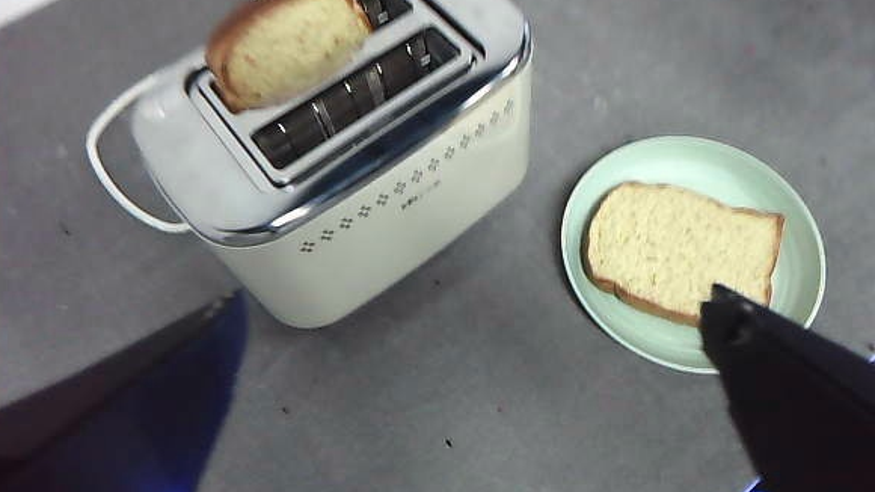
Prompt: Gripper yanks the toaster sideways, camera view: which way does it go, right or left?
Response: right

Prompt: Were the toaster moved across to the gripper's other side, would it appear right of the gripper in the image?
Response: yes

